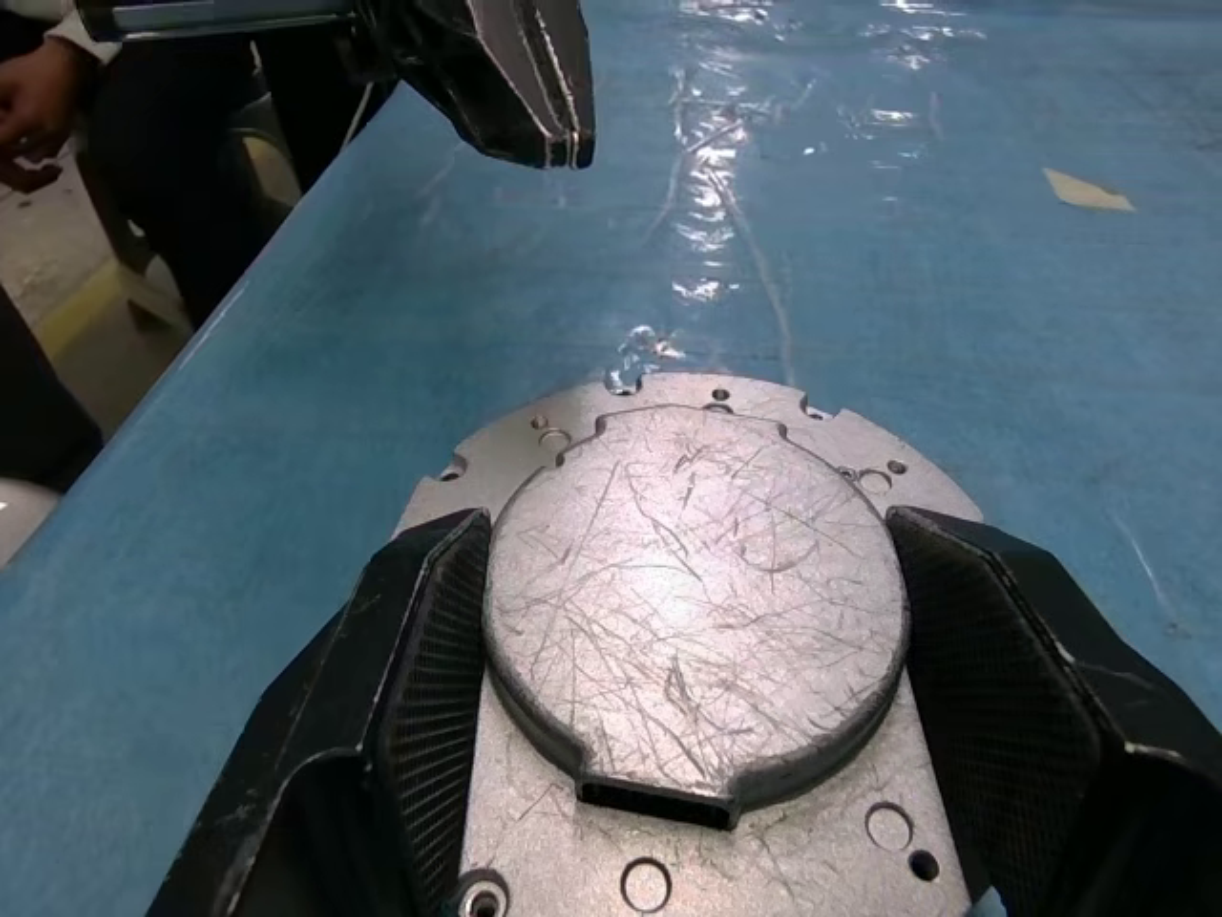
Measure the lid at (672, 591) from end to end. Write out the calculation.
Real size ~ 5.1 cm
Edge pixels: (557, 461), (831, 769)
Size in pixels = sqrt((831 - 557)**2 + (769 - 461)**2) = 412 px
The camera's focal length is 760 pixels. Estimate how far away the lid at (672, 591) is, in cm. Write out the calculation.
Depth = focal length * real size / size in pixels = 760 * 5.1 / 412 = 9.4 cm
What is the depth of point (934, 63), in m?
0.339
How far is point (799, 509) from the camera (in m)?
0.097
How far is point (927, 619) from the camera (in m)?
0.088
